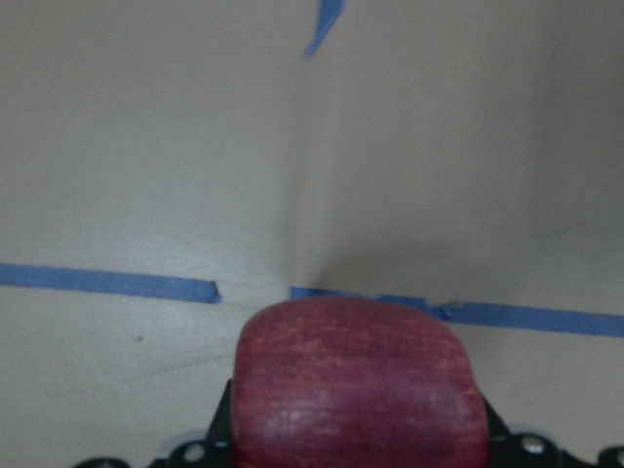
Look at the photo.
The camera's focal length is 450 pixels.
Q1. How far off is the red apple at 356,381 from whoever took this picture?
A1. 12.2 cm.

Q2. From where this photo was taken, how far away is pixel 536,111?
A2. 18.3 cm.

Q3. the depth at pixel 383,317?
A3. 13.8 cm.

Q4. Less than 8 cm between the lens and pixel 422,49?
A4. No.

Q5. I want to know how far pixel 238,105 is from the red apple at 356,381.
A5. 12.2 cm.

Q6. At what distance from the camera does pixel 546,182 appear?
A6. 18.6 cm.

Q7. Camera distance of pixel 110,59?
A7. 18.8 cm.

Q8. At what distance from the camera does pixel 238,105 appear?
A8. 18.8 cm.

